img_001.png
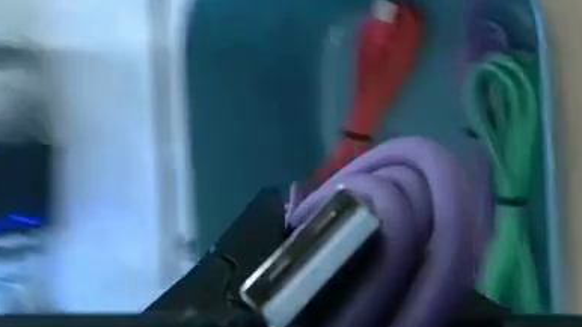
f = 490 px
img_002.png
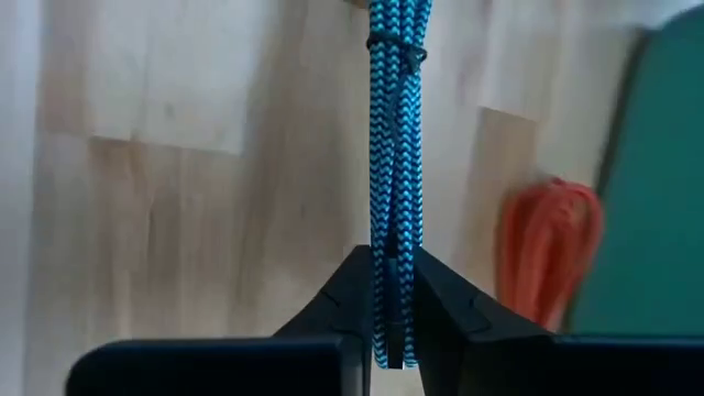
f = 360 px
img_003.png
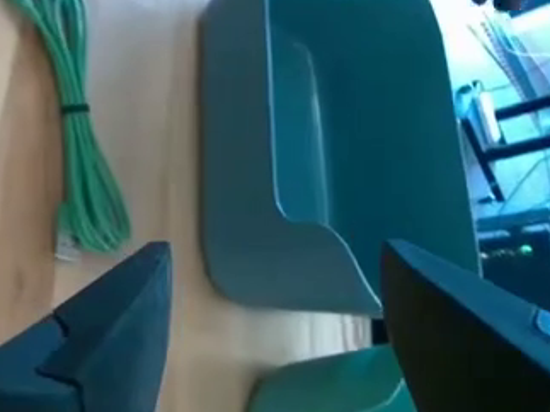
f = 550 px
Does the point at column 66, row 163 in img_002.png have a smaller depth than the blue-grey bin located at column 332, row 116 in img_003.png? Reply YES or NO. YES
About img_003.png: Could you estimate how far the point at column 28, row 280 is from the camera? About 263 mm
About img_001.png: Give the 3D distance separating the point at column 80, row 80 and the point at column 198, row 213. About 2004 mm
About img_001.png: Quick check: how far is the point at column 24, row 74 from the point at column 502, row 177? About 2414 mm
